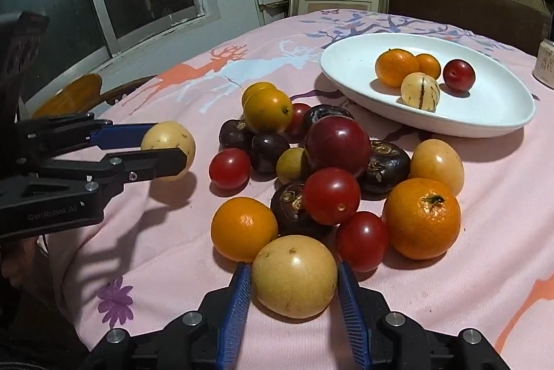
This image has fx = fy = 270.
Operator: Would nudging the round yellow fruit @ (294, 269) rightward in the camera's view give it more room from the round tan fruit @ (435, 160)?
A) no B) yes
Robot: A)
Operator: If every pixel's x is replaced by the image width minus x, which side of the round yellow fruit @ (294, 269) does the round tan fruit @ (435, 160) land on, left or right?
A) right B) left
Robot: B)
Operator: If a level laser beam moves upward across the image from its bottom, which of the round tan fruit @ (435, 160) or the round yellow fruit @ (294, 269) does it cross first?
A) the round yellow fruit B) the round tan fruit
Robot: A)
